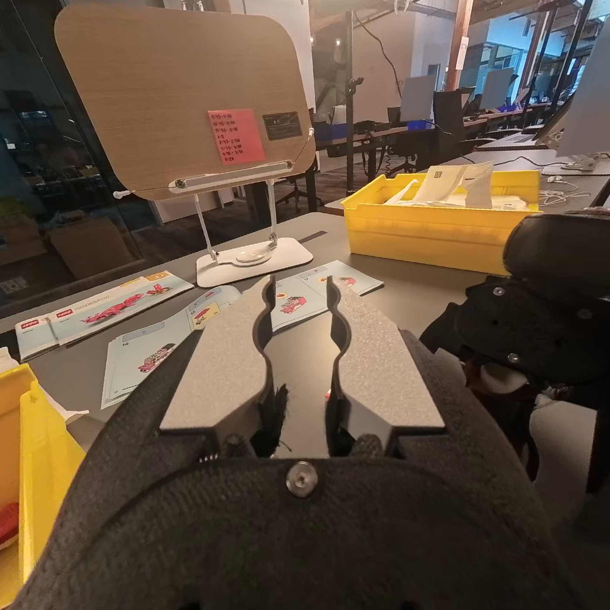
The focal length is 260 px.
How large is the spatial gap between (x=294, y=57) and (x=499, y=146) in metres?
1.461

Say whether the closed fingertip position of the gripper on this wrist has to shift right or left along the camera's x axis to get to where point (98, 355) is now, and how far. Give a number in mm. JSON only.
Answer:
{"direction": "left", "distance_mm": 270}

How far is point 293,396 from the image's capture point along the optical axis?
0.251 metres

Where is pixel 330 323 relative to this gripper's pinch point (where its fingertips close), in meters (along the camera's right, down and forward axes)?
(0.034, 0.039, 0.187)

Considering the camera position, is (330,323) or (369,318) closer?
(369,318)

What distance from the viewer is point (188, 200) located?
3760mm

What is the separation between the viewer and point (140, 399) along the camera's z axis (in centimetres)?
6.9

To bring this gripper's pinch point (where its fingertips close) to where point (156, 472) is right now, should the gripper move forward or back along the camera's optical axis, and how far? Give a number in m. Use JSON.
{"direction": "back", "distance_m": 0.098}

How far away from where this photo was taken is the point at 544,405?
143 millimetres

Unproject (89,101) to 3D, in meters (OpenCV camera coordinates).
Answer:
(-0.285, -0.269, 0.339)

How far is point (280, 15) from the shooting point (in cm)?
419.9

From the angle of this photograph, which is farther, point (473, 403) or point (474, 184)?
point (474, 184)

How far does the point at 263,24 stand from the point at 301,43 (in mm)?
5932

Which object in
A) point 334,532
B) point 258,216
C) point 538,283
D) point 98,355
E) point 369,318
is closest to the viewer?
point 334,532

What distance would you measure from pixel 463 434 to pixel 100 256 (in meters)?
2.989

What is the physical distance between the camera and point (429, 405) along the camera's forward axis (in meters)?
0.068

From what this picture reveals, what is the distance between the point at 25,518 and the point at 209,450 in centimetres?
10.6

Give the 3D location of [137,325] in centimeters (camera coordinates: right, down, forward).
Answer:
(-24.9, 3.0, 38.0)

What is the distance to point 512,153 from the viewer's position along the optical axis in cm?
121.7

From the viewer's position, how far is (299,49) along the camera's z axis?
4.593 metres

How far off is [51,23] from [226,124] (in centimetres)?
417.4

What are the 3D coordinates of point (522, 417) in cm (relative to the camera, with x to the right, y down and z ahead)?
(13.1, 6.8, 15.4)

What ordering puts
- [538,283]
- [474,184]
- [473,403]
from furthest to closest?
[474,184] > [538,283] > [473,403]

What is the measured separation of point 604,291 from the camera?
8.6cm

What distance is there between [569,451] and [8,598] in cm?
33.2

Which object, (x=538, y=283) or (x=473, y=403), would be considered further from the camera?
(x=538, y=283)

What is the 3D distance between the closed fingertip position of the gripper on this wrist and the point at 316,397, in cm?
14.1
